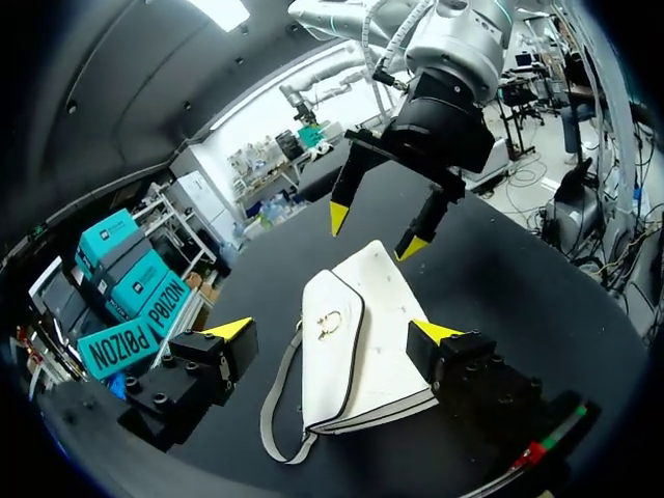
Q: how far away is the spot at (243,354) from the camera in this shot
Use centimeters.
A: It's roughly 8.8 cm from the lens.
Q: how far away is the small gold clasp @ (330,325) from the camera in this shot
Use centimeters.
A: It's roughly 20.9 cm from the lens.
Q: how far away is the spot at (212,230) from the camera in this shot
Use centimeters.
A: It's roughly 372.5 cm from the lens.
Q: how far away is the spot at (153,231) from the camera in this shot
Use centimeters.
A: It's roughly 258.3 cm from the lens.
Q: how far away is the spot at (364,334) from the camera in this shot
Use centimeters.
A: It's roughly 17.8 cm from the lens.
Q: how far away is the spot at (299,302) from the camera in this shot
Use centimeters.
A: It's roughly 37.2 cm from the lens.
